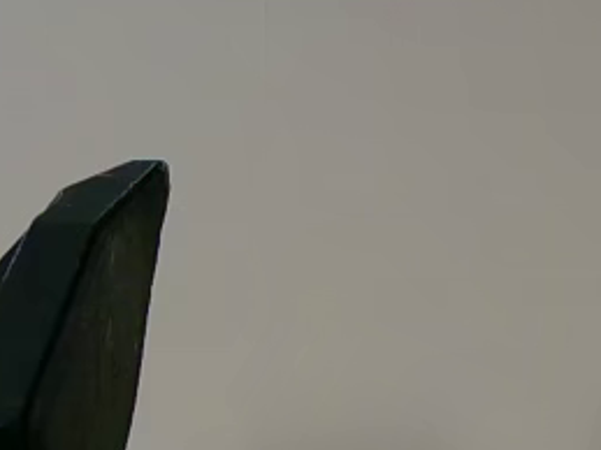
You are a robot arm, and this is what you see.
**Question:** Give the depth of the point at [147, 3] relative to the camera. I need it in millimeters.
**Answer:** 362 millimeters

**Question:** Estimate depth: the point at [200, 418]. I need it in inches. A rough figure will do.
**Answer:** 9 inches

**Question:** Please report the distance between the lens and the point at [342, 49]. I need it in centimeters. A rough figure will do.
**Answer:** 33 centimeters

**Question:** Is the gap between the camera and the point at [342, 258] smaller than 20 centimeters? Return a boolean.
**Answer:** false

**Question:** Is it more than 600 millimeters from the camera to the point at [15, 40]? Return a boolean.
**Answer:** false

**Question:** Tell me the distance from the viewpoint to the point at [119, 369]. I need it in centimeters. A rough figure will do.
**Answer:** 11 centimeters

